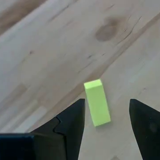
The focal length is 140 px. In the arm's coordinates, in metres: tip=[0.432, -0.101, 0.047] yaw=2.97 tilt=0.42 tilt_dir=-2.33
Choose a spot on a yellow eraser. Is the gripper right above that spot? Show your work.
Yellow eraser: at (96, 102)
Spot straight below the gripper: (94, 98)
Error right in the picture ≈ 0.002 m
Error up in the picture ≈ -0.006 m
Picture right, in the arm's axes = (cos(yaw), sin(yaw)) = (cos(2.97), sin(2.97)) = (-0.985, 0.171)
Picture up, in the arm's axes = (-sin(yaw), cos(yaw)) = (-0.171, -0.985)
Move = error right × picture right + error up × picture up = 0.002 × (-0.985, 0.171) + (-0.006) × (-0.171, -0.985) = (-0.001, 0.006) m
Target = tip + move = (0.432, -0.101) + (-0.001, 0.006) = (0.431, -0.095) m
Distance to move = √((-0.001)² + 0.006²) = 0.006 m
Lined up (within 0.02 m)? 0.006 < 0.02, so yes
